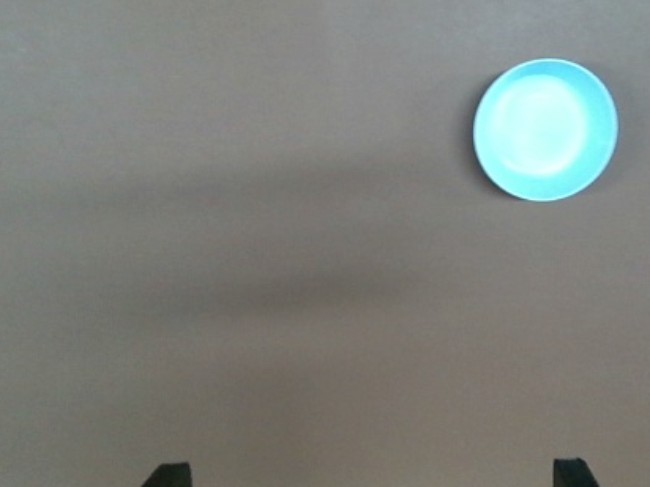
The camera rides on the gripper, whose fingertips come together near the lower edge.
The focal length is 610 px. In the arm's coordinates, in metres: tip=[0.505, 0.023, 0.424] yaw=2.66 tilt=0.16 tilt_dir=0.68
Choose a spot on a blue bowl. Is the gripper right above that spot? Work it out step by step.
Blue bowl: at (545, 123)
Where the gripper would land: (426, 193)
Gap right in the picture ≈ 0.108 m
Gap up in the picture ≈ 0.064 m
Picture right, in the arm's axes = (cos(yaw), sin(yaw)) = (cos(2.66), sin(2.66)) = (-0.886, 0.463)
Picture up, in the arm's axes = (-sin(yaw), cos(yaw)) = (-0.463, -0.886)
Move = gap right * picture right + gap up * picture up = 0.108 * (-0.886, 0.463) + 0.064 * (-0.463, -0.886) = (-0.125, -0.007) m
New position = tip + move = (0.505, 0.023) + (-0.125, -0.007) = (0.380, 0.016) m
Distance to move = sqrt((-0.125)^2 + (-0.007)^2) = 0.125 m
Lined up (within 0.02 m)? 0.125 >= 0.02, so no
